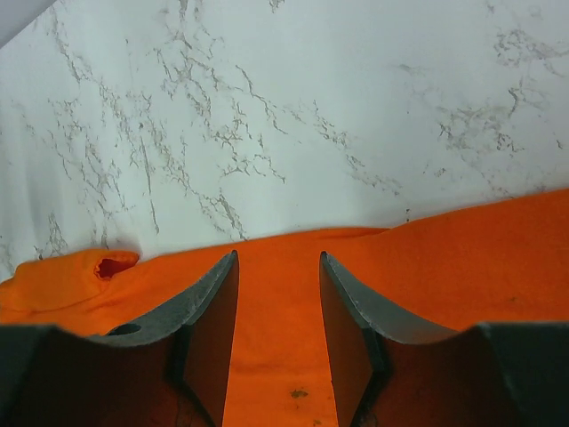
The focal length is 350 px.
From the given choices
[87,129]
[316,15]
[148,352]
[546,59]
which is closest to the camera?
[148,352]

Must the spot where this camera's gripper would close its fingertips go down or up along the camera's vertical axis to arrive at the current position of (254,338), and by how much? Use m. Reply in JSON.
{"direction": "down", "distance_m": 0.068}

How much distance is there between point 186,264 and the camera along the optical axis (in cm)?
27.8

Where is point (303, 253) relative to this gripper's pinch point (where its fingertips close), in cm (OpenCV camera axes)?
(1.6, 0.6, 8.4)

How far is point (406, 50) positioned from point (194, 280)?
22.0 cm

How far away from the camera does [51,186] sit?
0.37 m

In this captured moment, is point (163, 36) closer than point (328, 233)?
No

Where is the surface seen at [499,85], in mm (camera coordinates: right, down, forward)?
(115, -68, 182)

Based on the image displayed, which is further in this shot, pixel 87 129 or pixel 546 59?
pixel 87 129

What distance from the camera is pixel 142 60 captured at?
307 mm

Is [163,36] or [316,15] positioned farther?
[163,36]

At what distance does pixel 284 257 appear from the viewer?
239 mm

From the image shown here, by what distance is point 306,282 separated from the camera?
23.2 cm

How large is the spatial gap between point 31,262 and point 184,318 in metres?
0.39

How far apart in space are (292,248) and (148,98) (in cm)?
18.9

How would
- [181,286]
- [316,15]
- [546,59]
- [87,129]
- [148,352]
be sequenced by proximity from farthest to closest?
[87,129]
[181,286]
[316,15]
[546,59]
[148,352]

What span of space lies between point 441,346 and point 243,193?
22.3 centimetres

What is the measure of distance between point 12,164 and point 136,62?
226mm

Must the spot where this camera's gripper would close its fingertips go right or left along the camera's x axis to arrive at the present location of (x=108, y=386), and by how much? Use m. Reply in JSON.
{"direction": "left", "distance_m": 0.021}

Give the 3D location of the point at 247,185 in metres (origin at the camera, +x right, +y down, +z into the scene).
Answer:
(-0.026, -0.021, 0.255)

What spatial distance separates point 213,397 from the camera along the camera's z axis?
0.09 meters

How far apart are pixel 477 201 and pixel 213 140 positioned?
186 mm

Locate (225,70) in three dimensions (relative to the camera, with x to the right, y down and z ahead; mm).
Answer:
(-44, -110, 265)

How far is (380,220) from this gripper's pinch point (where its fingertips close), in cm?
8.8

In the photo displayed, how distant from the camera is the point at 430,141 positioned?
0.20m

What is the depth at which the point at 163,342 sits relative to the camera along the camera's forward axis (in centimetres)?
6.0

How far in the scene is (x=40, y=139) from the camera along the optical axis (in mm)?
382
